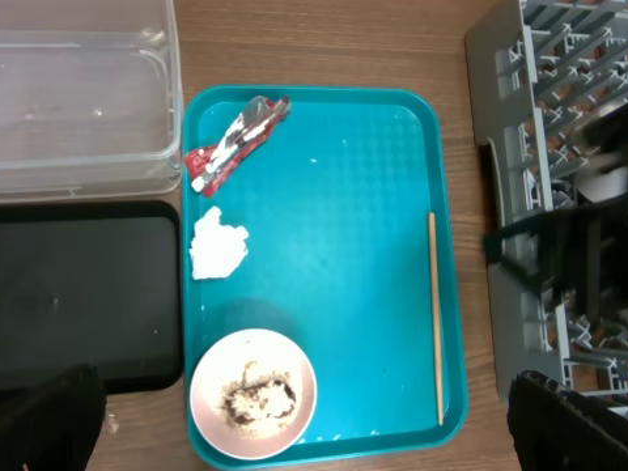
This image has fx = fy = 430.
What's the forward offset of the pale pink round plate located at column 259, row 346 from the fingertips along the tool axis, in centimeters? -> roughly 27.0 cm
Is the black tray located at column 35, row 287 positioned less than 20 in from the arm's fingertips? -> yes
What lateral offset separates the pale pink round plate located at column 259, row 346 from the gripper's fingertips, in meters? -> left 0.050 m
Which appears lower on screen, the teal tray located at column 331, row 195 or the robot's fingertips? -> the robot's fingertips
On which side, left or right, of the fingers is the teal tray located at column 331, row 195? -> right
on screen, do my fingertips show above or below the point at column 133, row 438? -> above
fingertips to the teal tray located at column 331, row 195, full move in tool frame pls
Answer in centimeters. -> right 2.7 cm / down 10.3 cm / forward 39.7 cm
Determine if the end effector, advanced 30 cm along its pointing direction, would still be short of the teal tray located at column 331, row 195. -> yes
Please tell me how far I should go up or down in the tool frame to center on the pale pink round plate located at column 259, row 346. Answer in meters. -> down 0.219 m
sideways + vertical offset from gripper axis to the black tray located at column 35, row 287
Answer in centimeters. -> left 27.9 cm / down 16.4 cm
